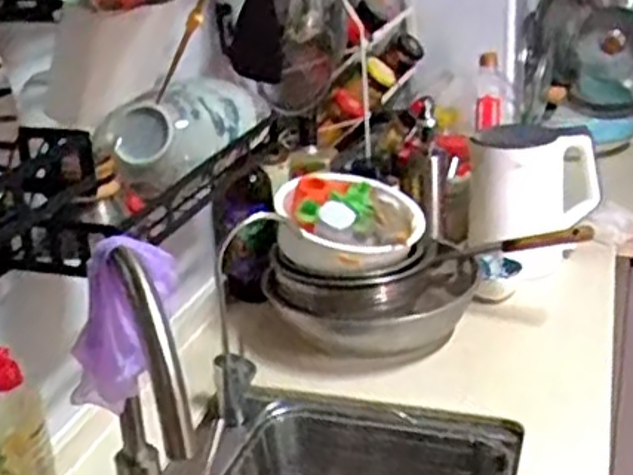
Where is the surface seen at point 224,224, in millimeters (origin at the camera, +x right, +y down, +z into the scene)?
(-144, -20, 1364)

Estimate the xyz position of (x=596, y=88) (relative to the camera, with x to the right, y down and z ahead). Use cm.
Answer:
(64.5, -34.3, 201.5)

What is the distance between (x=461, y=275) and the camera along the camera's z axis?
4.347 ft

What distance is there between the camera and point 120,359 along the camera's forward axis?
0.729 m

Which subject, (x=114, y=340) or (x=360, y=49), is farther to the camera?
(x=360, y=49)

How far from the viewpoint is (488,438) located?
3.409ft

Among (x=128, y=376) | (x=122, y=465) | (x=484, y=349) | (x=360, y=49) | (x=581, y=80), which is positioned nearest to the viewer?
(x=128, y=376)

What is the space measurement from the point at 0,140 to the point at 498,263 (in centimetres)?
81.8

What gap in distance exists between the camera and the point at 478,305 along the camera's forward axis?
1.266 metres

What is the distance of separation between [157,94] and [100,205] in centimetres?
12.7

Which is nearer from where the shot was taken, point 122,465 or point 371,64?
point 122,465

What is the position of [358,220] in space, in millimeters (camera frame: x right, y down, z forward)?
(56, -23, 1187)

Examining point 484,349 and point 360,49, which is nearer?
point 484,349

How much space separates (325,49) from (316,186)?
20.5cm

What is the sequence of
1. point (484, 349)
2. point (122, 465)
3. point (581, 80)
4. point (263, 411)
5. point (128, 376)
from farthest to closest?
1. point (581, 80)
2. point (484, 349)
3. point (263, 411)
4. point (122, 465)
5. point (128, 376)

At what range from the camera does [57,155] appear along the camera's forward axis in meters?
0.758

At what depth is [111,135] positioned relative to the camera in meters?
0.906

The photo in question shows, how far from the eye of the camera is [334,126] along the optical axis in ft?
4.642

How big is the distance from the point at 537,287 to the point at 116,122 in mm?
733

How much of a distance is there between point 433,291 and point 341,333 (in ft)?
1.009

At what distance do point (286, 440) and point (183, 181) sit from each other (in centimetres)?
35.7

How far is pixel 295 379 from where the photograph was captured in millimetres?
1174

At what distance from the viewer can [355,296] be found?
117.9 centimetres
